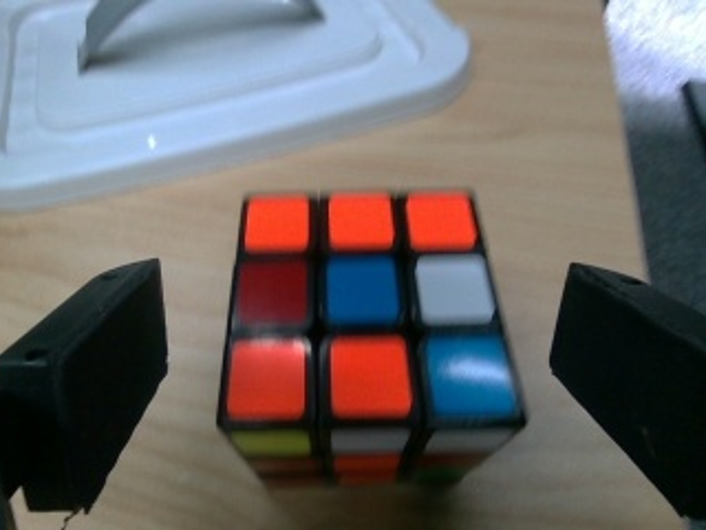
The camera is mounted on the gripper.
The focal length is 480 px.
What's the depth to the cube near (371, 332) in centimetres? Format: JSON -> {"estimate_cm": 9.8}
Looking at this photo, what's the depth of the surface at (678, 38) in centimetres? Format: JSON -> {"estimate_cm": 136.7}
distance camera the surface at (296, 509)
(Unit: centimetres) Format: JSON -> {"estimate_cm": 12.8}
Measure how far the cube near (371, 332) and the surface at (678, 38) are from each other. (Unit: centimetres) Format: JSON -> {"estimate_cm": 166.0}
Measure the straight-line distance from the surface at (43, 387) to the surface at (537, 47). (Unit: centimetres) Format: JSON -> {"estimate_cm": 26.2}
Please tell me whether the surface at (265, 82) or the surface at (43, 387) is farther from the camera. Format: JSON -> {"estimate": "surface at (265, 82)"}
